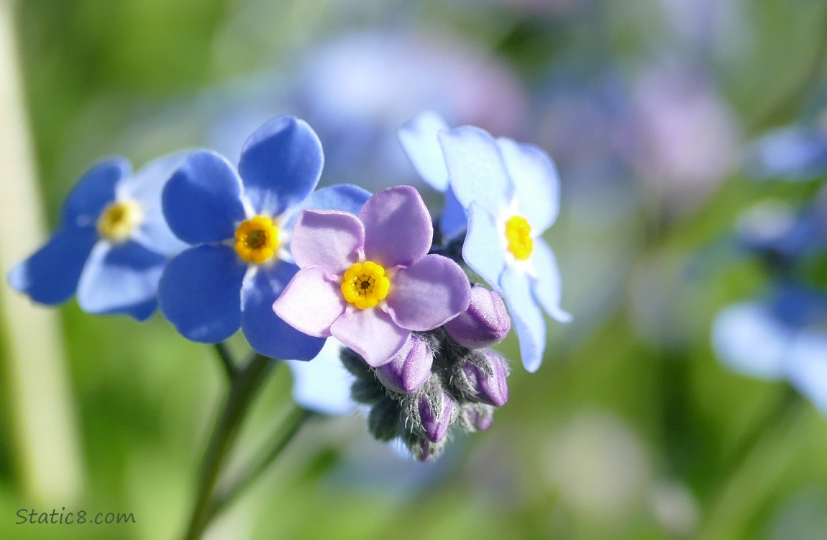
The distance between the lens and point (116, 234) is 5.5 cm.
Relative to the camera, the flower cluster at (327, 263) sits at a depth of 4.7 cm.
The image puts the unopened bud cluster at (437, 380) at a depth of 5.0 cm.
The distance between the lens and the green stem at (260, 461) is 5.6 cm.
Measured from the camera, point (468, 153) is 4.9 cm away.
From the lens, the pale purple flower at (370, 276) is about 4.7 cm away.
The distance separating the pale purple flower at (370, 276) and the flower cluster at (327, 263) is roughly 0.2 cm.
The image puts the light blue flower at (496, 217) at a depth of 5.1 cm.
